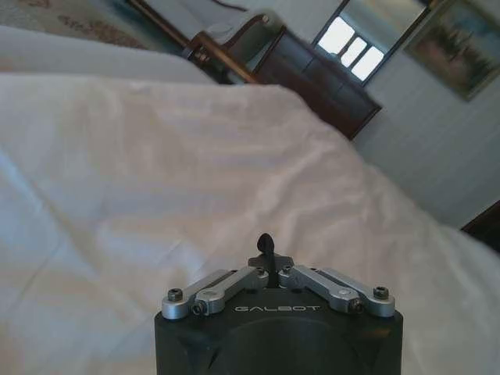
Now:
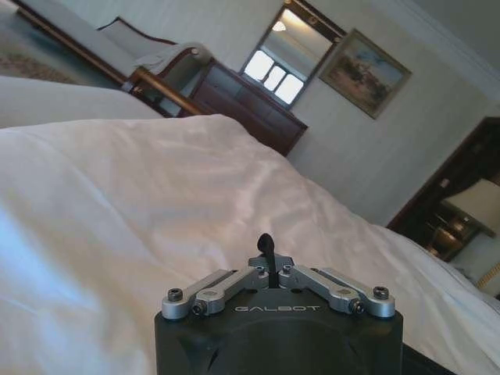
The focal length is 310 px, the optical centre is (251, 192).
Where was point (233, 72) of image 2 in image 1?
[305, 42]
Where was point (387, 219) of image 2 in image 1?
[464, 219]
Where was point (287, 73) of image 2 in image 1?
[368, 45]
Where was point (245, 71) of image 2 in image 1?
[320, 42]
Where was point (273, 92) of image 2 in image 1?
[349, 67]
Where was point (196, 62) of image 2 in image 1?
[266, 30]
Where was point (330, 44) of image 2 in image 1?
[423, 10]
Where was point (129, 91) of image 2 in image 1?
[188, 57]
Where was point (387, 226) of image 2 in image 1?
[462, 228]
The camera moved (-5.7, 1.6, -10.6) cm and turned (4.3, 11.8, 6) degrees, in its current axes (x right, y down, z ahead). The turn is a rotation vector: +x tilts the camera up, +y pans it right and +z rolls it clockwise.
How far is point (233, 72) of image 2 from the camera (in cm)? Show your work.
Match in image 1: (305, 42)
Lens distortion: small
With the camera's turn undone = (305, 42) rotated by (-4.3, -11.8, -6) degrees = (226, 70)
Parallax in x = 226 - 233 = -7 px, too small to triangulate
Estimated depth ≈ 292.5 cm
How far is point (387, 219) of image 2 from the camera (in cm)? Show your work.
Match in image 1: (464, 219)
Lens distortion: small
With the camera's turn undone = (464, 219) rotated by (-4.3, -11.8, -6) degrees = (384, 221)
Parallax in x = 384 - 387 = -3 px, too small to triangulate
Estimated depth ≈ 369.4 cm
